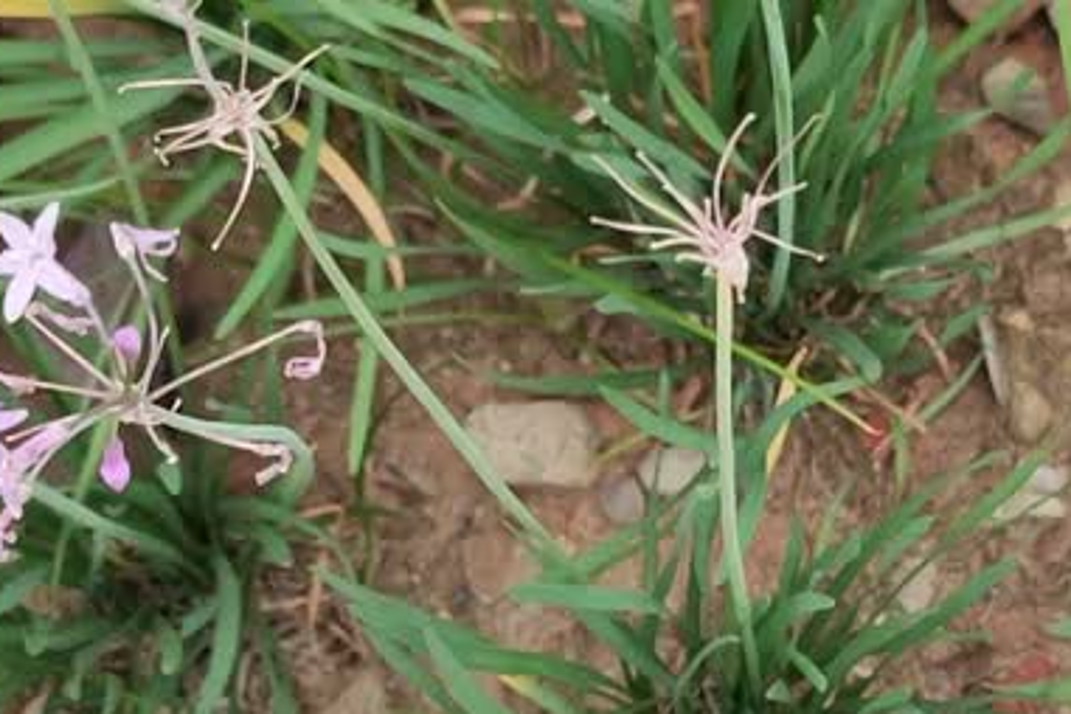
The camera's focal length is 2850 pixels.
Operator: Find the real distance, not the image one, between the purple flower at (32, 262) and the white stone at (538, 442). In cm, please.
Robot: Estimated: 33.1 cm.
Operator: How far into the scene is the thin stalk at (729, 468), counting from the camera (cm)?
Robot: 72.4 cm or so.
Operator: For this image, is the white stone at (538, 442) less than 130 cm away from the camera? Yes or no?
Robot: Yes.
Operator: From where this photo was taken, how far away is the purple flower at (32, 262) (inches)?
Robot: I'd say 27.6 in.
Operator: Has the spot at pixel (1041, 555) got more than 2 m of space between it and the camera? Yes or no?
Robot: No.
